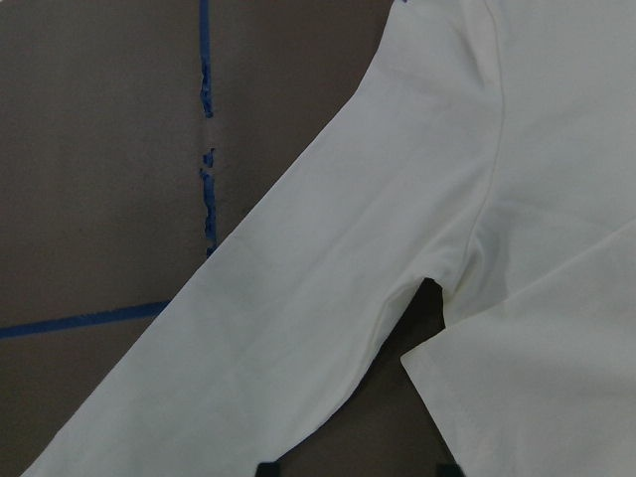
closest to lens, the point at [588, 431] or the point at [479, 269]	point at [588, 431]
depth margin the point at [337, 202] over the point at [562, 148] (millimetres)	54
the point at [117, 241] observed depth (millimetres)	385
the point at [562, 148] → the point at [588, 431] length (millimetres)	143
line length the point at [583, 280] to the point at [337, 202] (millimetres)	147
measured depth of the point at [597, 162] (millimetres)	237
